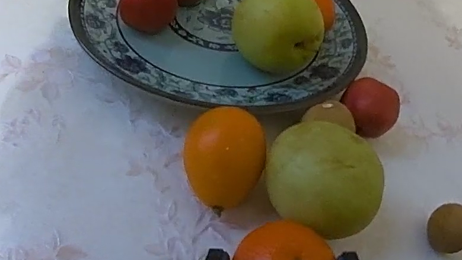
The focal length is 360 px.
If this shot were displayed unmirrored, unlike a selfie preview, is the oval orange fruit at column 225, row 157 on the right or left of the red fruit at column 372, row 107?
Left.

Interpolating halfway from the red fruit at column 372, row 107 toward the green pear at column 278, row 28, is the new point to the right or left of where you started?
Left.

